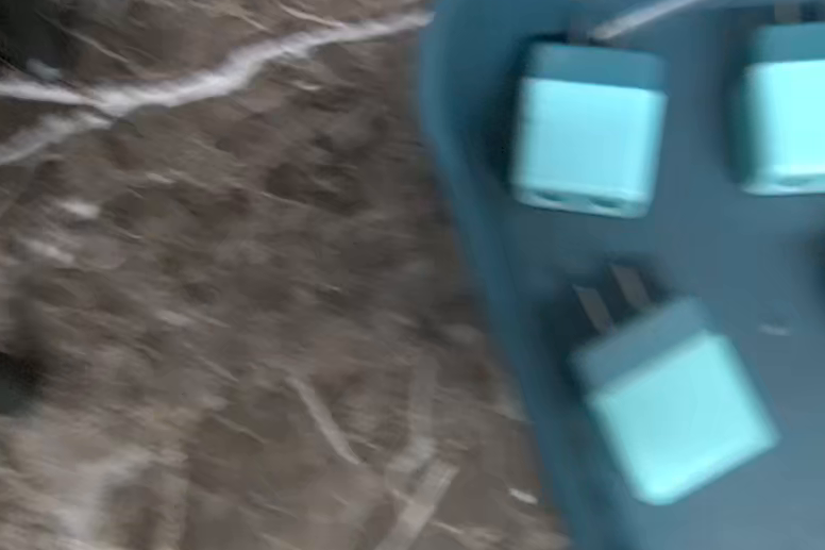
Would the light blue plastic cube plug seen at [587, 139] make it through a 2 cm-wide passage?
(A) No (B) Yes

(A)

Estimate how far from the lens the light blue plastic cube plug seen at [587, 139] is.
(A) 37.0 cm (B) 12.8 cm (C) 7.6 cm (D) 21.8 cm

(D)

